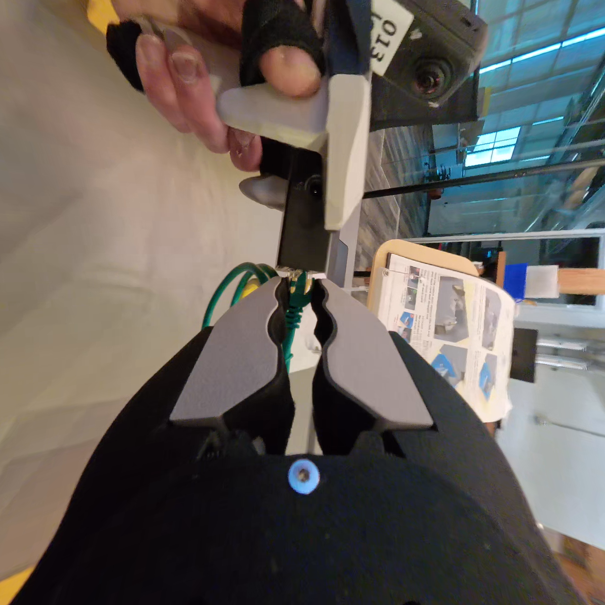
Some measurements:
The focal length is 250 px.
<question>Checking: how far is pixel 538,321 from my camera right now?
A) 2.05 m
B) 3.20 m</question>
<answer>B)</answer>
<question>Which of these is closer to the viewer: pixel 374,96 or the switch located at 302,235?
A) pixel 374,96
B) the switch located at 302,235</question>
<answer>B)</answer>
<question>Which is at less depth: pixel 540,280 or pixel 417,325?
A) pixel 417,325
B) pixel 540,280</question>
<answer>A)</answer>
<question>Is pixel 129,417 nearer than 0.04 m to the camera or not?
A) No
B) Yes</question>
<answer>A)</answer>
